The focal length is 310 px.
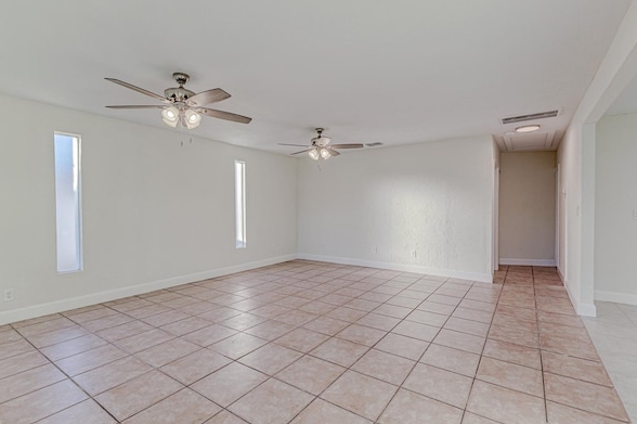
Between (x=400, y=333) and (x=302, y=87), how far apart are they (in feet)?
9.13

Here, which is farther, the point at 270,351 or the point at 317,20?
the point at 270,351

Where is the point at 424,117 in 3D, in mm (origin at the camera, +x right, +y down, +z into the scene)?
(1476, -1311, 4237)

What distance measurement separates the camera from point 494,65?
2.66 m

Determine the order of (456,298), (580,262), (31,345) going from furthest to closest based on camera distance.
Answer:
(456,298), (580,262), (31,345)

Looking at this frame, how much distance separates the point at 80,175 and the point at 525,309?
6130mm

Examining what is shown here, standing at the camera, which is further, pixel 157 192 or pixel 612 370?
pixel 157 192

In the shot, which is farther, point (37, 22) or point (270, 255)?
point (270, 255)

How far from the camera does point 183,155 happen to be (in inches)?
210

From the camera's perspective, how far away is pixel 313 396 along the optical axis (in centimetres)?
217

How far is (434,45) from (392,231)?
4.46 m

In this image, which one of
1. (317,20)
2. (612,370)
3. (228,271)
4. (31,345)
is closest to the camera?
(317,20)

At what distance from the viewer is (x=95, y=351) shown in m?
2.89

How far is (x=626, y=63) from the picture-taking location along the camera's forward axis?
206 centimetres

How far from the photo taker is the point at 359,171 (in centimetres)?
686

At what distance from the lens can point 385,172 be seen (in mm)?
6489

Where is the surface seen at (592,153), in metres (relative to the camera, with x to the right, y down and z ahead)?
(3.24, -0.69, 3.54)

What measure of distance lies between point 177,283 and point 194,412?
360 centimetres

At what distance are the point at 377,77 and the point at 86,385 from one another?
354 cm

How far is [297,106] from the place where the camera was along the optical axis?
3815 mm

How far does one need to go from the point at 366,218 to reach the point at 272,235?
87.4 inches

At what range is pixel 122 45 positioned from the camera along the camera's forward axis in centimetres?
239

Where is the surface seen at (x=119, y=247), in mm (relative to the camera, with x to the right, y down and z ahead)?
(-2899, 525, 4545)
